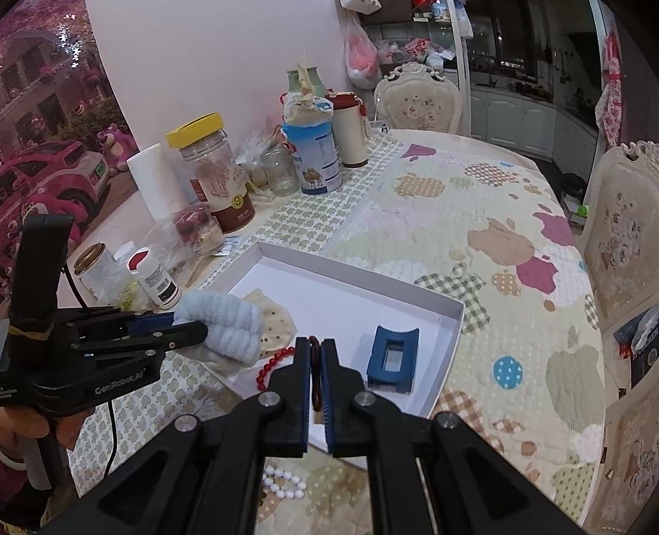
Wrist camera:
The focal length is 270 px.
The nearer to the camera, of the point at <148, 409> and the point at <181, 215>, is the point at <148, 409>.
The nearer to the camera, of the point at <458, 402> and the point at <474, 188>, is the point at <458, 402>.
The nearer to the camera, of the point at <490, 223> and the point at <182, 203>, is the point at <490, 223>.
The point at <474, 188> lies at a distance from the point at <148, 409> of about 0.727 meters.
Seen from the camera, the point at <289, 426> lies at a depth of 0.068 meters.
